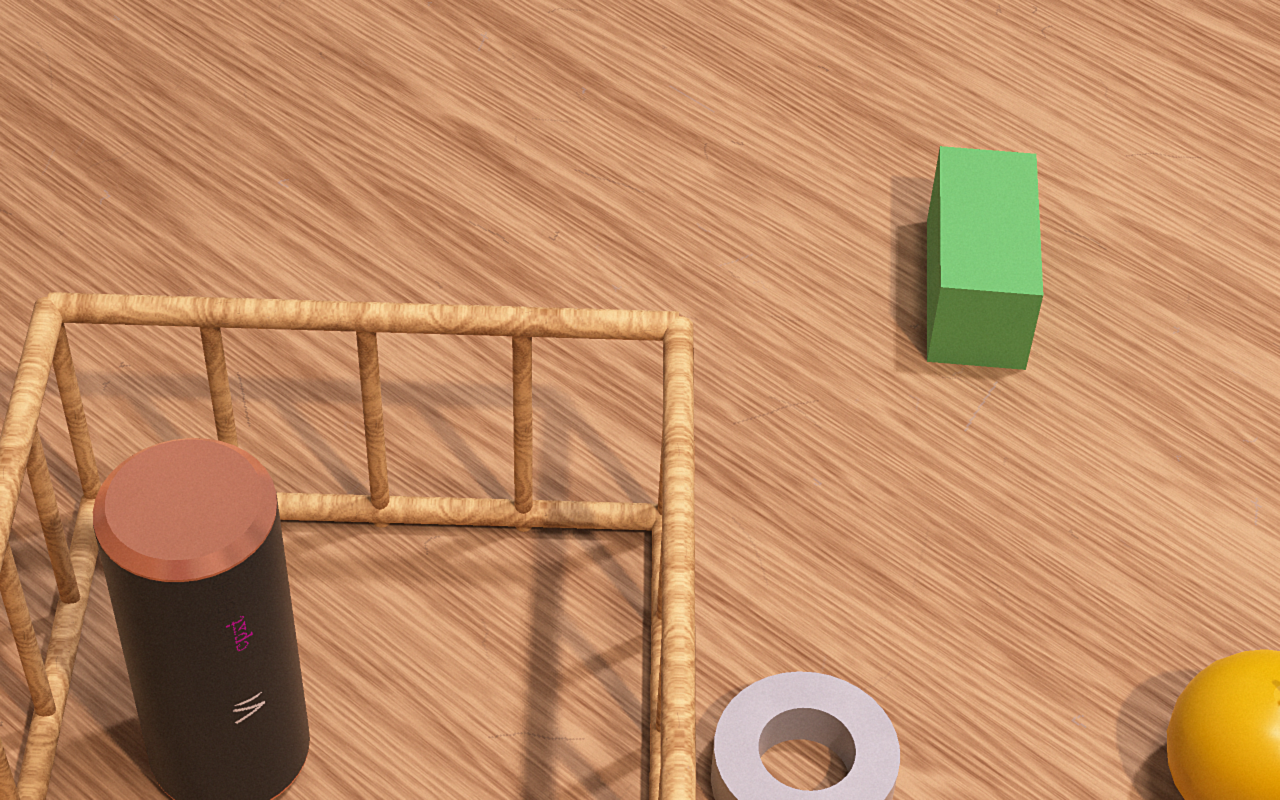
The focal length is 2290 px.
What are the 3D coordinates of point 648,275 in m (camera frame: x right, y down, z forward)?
(0.003, -0.050, 0.917)

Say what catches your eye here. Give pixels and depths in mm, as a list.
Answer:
- can (205, 618): 664 mm

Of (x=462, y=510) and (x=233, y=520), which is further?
(x=462, y=510)

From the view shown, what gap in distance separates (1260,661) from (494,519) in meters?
0.269

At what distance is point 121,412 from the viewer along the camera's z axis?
861 mm

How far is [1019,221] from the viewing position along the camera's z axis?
88.5cm

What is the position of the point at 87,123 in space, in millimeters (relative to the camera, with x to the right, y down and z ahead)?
(-233, -117, 966)

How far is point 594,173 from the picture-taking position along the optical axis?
0.956 m

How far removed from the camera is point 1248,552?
0.833 metres

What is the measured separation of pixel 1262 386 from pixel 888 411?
14.8 centimetres

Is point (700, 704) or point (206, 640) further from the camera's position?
point (700, 704)

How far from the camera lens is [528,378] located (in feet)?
2.520

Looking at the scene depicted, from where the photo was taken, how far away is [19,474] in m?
0.699

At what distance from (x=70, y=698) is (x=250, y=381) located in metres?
0.152

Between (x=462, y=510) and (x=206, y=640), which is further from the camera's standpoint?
(x=462, y=510)

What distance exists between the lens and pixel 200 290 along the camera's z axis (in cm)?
90.4

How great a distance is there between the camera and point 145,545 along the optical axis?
2.137 feet

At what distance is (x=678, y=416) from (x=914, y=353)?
0.200 m
